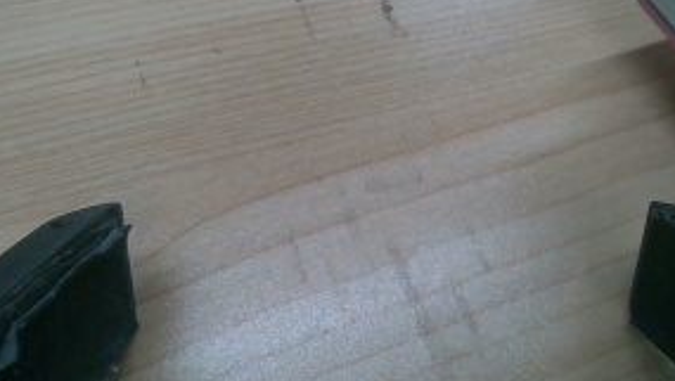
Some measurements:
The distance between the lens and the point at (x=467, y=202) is 11.0 cm.
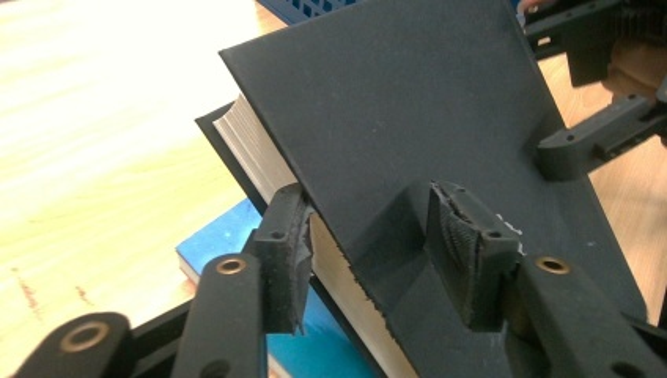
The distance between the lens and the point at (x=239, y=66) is 9.3 cm.
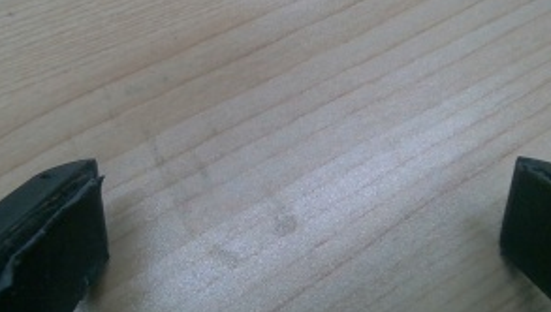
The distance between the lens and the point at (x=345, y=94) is 11.7 cm.
